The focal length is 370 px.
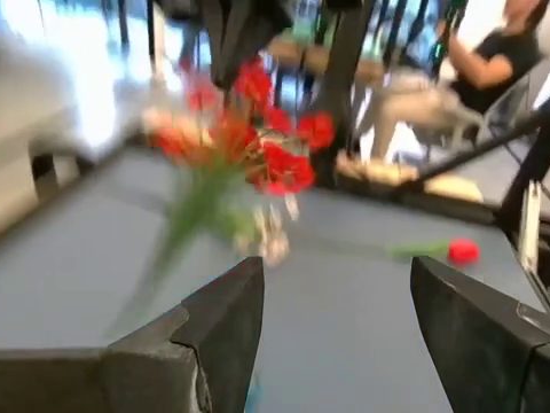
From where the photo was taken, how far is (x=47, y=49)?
3.927 metres

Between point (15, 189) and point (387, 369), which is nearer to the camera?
point (387, 369)

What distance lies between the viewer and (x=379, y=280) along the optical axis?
20.20 inches

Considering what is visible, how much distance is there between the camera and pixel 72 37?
439.7 cm

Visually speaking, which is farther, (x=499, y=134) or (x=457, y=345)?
(x=499, y=134)

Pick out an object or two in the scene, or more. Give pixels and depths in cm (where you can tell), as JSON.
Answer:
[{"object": "spray", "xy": [245, 145]}, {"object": "table", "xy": [358, 281], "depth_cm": 50.5}]

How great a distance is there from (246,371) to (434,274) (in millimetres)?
51

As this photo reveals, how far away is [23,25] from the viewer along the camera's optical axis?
4231 millimetres

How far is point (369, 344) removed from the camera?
1.370 feet

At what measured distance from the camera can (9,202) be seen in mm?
1890

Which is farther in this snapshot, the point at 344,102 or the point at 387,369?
the point at 344,102

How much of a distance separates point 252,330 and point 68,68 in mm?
4224

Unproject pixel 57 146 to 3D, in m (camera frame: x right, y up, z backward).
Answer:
(-0.344, 0.096, -0.616)

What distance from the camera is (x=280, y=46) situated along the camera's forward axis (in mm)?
1943

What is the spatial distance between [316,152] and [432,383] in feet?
1.461

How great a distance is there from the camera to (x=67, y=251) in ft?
1.571

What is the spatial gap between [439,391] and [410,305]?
0.121 metres

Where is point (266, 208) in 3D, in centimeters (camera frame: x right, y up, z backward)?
(-1.3, -0.3, -61.5)
